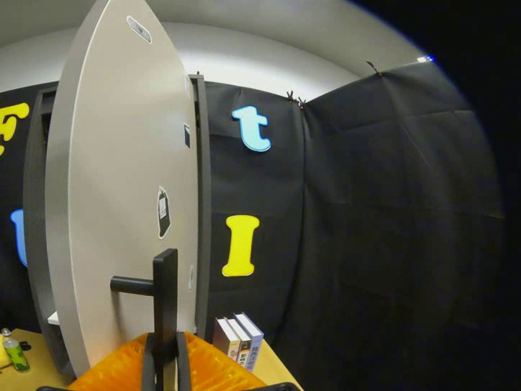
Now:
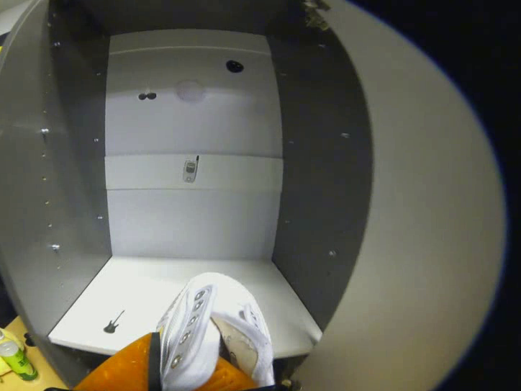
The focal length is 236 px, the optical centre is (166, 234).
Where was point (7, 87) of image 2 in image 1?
[30, 196]
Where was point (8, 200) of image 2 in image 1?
[34, 255]
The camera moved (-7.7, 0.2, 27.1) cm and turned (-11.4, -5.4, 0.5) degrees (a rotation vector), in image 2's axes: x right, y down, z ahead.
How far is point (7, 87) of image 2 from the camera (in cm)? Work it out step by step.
Same point in image 1: (30, 196)
Lens distortion: too large to triangulate
Depth by eye ≈ 15.2 cm
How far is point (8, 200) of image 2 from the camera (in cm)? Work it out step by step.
Same point in image 1: (34, 255)
Lens distortion: too large to triangulate
Depth by eye ≈ 19.4 cm
